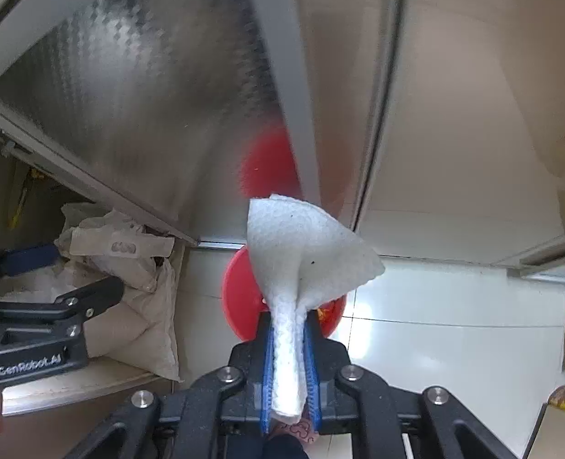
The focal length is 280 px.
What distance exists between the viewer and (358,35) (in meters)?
0.126

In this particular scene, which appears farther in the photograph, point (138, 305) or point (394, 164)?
point (138, 305)

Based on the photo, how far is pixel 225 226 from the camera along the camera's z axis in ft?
1.793

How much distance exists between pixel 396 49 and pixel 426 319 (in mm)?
708

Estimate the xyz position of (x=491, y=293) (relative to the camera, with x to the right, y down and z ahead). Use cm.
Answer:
(62.9, 18.0, 65.1)

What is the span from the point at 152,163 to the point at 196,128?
3.74 inches

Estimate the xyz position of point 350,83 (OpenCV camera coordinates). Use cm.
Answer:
(4.5, -10.1, 16.9)

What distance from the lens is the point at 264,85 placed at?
17.9 centimetres

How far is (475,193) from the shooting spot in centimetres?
29.8

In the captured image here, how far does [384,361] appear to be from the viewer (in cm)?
63.5

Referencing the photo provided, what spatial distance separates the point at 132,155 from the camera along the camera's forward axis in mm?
270

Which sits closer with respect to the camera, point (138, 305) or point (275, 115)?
point (275, 115)

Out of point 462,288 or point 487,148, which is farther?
point 462,288

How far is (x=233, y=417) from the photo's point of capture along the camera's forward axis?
0.061 m

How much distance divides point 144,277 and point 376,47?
565 millimetres

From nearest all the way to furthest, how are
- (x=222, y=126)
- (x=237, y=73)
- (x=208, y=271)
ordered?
1. (x=237, y=73)
2. (x=222, y=126)
3. (x=208, y=271)

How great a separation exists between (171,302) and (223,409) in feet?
1.866

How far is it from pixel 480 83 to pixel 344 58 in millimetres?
96

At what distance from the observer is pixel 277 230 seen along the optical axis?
130mm

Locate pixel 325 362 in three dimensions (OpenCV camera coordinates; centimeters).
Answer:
(1.4, 4.2, 8.1)

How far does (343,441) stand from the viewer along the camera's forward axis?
0.592 meters

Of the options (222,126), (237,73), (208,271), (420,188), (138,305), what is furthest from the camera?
(208,271)

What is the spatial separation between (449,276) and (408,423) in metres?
0.766
